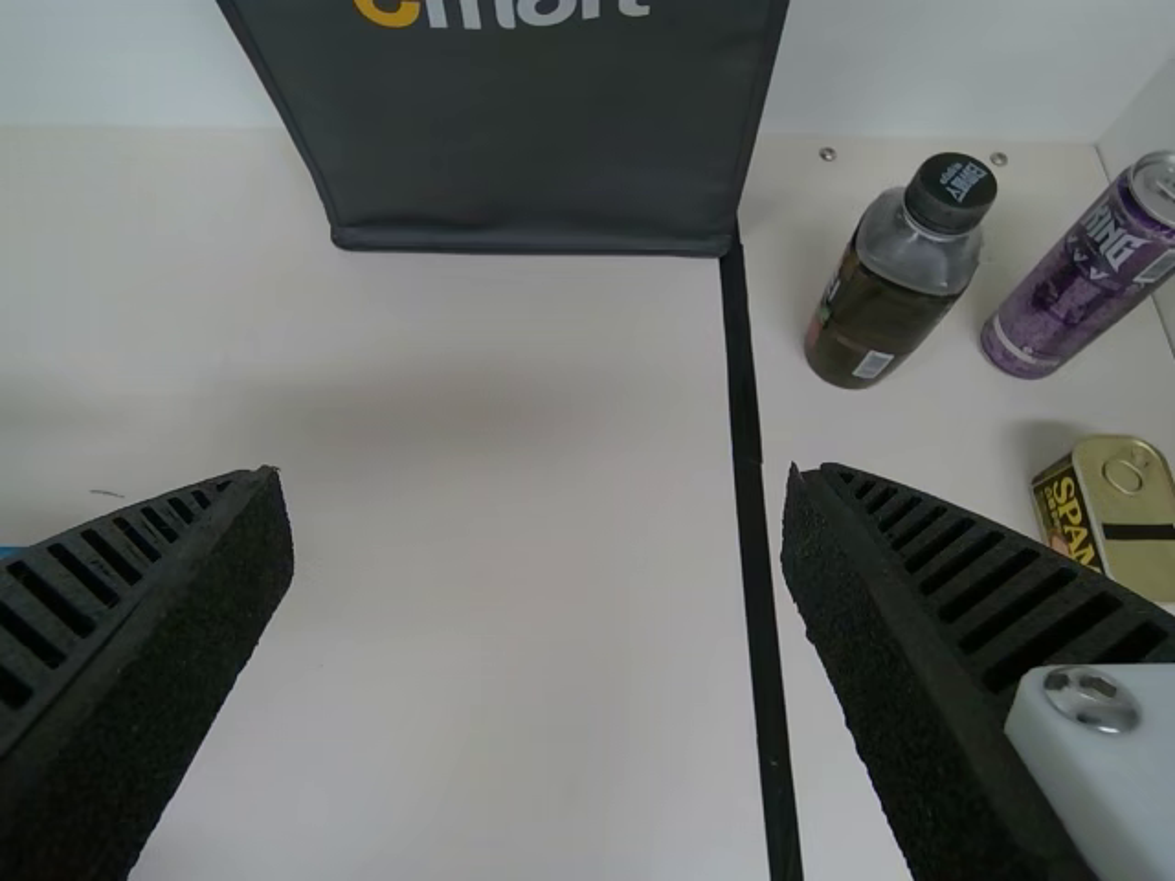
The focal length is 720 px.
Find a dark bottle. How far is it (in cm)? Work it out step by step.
Pixel: (891, 276)
Endpoints: (849, 244), (958, 298)
Apparent size = √((958 − 849)² + (298 − 244)²) = 122 px
Actual size ≈ 6.5 cm
Distance = focal length × actual size ÷ apparent size = 720 × 6.5 ÷ 122 = 38.4 cm
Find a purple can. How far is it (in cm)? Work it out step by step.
Pixel: (1093, 267)
Endpoints: (1061, 236), (1135, 305)
Apparent size = √((1135 − 1061)² + (305 − 236)²) = 101 px
Actual size ≈ 5.7 cm
Distance = focal length × actual size ÷ apparent size = 720 × 5.7 ÷ 101 = 40.6 cm
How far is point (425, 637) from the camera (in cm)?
42.3
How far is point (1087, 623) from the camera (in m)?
0.08
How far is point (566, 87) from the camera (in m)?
0.42
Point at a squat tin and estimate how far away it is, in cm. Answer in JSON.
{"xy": [1111, 516], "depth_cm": 41.2}
